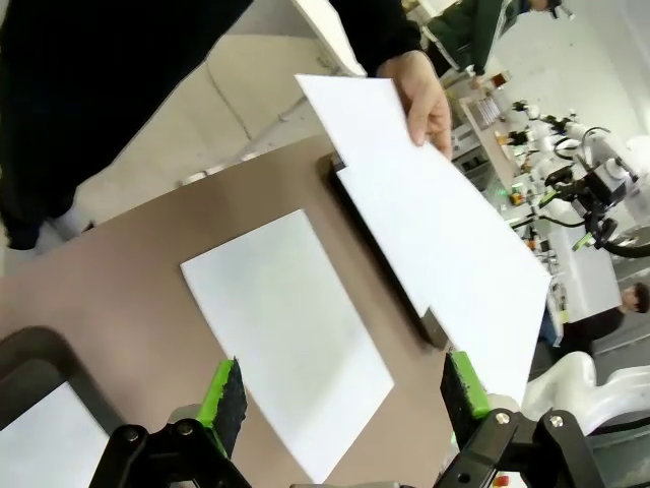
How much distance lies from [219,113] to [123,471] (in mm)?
1870

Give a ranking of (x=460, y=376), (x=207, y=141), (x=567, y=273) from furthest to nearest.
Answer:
(x=567, y=273)
(x=207, y=141)
(x=460, y=376)

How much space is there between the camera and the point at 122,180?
1240mm

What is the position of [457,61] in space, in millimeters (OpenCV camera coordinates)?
(872, -1209, 2067)

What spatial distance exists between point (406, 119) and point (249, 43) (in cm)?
219.4

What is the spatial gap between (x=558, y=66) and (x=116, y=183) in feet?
15.522

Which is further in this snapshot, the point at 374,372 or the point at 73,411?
the point at 374,372

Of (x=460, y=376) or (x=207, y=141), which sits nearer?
(x=460, y=376)

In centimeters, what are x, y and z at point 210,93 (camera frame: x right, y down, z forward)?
(-58.3, -79.7, 172.0)

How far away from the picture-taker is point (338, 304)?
1.631 ft

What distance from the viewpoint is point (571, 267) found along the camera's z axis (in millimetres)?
1912

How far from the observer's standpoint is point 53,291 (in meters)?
0.247

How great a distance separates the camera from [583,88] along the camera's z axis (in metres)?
3.404

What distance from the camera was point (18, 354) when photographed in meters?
0.195

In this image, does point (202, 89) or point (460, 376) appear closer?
point (460, 376)

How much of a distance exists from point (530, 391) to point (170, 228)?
87.4 cm

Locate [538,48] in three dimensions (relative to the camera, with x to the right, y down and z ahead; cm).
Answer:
(265.0, -245.0, 349.1)

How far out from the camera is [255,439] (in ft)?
1.102

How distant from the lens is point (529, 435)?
8.6 cm

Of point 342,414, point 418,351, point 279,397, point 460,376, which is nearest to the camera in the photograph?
point 460,376

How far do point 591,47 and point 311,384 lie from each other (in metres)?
4.983

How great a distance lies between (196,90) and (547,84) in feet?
13.507

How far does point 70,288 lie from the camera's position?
26.0 centimetres
